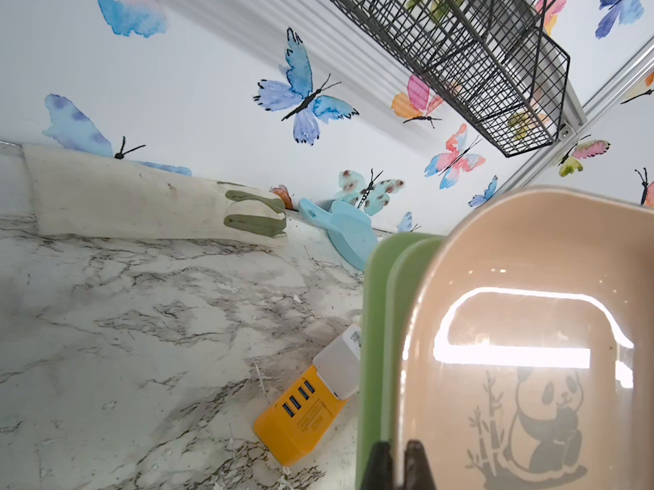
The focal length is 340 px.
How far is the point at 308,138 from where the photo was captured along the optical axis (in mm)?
498

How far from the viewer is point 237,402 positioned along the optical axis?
31.4 cm

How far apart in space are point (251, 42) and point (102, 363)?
318 millimetres

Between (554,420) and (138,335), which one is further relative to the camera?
(138,335)

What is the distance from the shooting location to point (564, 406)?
12.9 cm

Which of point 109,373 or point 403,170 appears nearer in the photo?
point 109,373

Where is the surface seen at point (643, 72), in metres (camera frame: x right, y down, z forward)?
(0.634, -0.328, 0.587)

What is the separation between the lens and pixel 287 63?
41.9 cm

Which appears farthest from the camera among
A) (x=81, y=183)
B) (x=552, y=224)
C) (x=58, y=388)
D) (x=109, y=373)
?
(x=81, y=183)

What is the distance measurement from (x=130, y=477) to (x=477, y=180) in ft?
2.356

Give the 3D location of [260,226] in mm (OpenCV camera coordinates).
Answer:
(-81, -21, 469)

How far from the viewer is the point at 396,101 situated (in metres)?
0.502

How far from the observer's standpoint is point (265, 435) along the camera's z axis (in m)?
0.290

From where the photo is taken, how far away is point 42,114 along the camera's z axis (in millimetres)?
380

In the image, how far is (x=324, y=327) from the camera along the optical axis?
0.432m

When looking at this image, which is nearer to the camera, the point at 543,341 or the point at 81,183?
the point at 543,341

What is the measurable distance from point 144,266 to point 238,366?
0.125m

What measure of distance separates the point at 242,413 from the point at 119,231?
19.6 cm

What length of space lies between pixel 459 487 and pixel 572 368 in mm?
69

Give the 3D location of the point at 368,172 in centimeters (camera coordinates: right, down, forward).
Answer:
(7.6, -11.6, 58.5)

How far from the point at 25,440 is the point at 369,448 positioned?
0.793 feet

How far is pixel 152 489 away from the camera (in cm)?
24.6

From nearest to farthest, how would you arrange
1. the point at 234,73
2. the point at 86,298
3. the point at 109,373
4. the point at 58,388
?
the point at 58,388 < the point at 109,373 < the point at 86,298 < the point at 234,73
